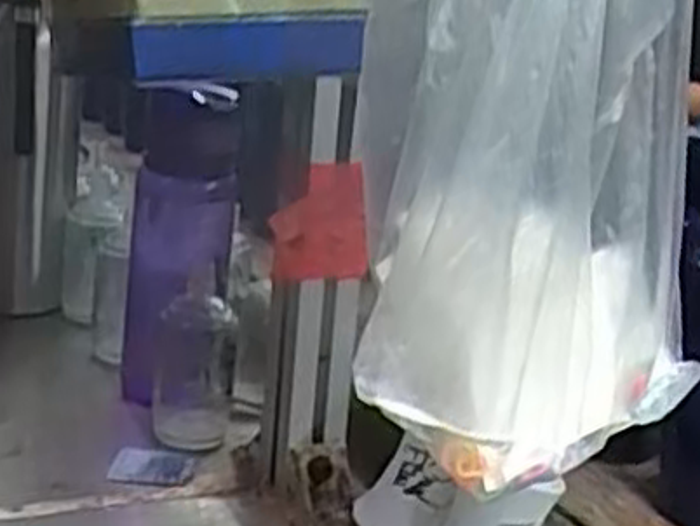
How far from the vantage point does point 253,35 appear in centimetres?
64.3

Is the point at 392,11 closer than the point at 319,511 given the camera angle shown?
Yes

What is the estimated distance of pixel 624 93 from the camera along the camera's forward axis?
0.479 metres

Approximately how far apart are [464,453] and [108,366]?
20.84 inches

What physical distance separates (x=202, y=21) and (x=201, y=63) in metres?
0.054

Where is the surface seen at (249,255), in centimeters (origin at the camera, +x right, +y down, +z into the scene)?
(-8.3, -0.6, 98.2)

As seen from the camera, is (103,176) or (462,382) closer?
(462,382)

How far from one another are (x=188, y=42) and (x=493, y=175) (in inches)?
9.76

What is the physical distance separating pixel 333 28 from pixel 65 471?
319 mm

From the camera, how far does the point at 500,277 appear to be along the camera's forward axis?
0.424 metres

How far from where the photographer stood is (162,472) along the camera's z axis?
75.7cm

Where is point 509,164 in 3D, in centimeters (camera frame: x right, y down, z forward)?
(5.6, -3.5, 42.1)

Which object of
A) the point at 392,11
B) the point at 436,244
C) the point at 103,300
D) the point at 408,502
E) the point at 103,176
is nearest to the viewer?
the point at 436,244

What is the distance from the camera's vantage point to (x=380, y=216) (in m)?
0.480

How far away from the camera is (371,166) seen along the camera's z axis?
0.496 metres

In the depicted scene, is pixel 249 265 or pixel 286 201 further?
pixel 249 265

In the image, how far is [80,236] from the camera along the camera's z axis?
0.999m

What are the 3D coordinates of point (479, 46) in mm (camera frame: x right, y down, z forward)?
(47, -78, 434)

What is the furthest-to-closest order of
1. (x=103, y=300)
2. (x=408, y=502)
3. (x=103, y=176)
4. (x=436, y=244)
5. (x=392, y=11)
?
(x=103, y=176), (x=103, y=300), (x=408, y=502), (x=392, y=11), (x=436, y=244)

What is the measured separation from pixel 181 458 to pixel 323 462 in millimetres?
109

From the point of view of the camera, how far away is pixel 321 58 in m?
0.719

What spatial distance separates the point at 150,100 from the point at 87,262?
234 millimetres

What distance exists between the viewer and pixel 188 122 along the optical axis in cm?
82.5
